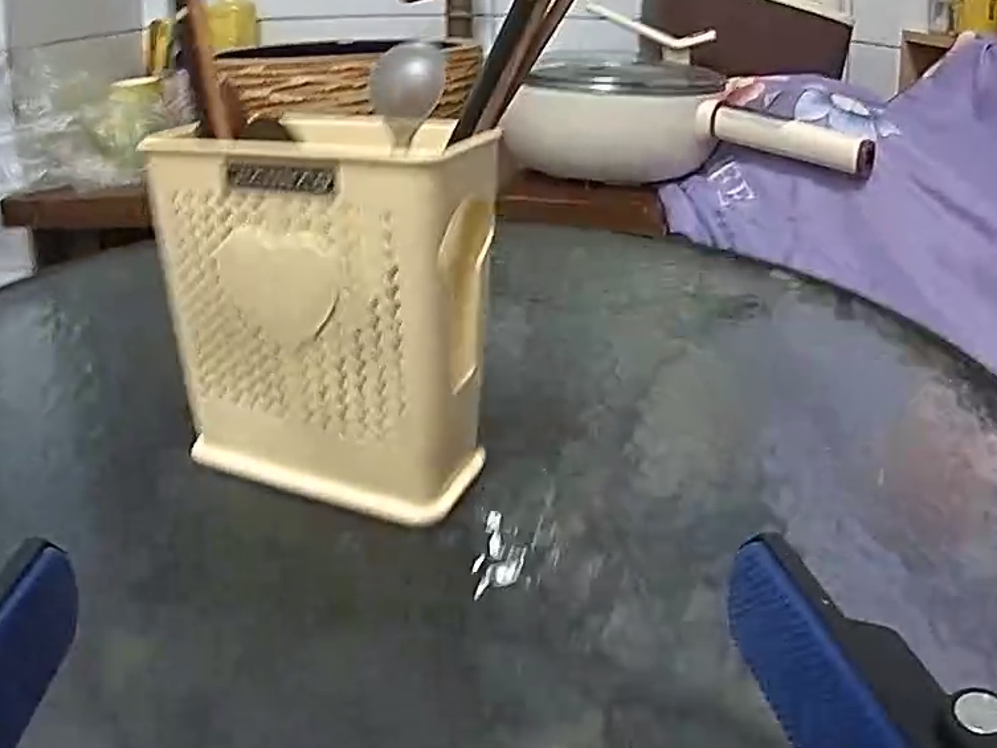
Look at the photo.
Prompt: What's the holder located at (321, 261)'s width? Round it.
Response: Approximately 5 inches.

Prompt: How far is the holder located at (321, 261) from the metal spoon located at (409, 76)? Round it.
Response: Approximately 4 inches.

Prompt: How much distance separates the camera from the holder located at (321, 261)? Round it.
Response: Approximately 12 inches.

